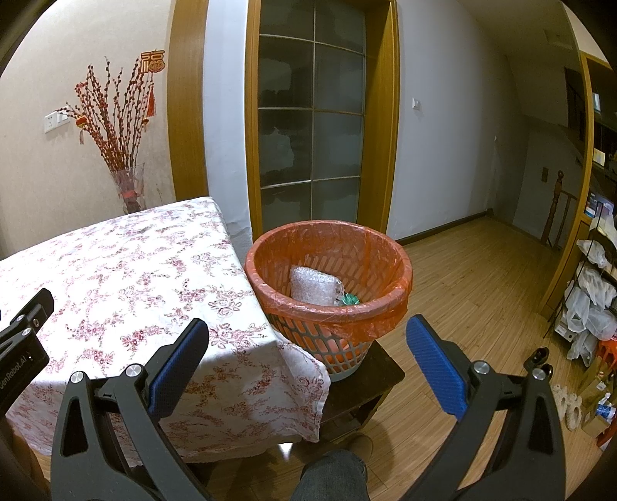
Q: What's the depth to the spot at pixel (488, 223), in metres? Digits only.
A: 2.730
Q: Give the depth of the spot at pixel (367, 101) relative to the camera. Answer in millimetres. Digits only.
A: 1480
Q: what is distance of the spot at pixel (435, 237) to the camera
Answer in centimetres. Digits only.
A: 218.4
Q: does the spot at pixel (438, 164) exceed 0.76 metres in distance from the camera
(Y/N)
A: Y
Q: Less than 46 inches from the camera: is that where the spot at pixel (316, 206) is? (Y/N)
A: N
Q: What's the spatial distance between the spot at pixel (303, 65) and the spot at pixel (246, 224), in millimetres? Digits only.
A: 1086
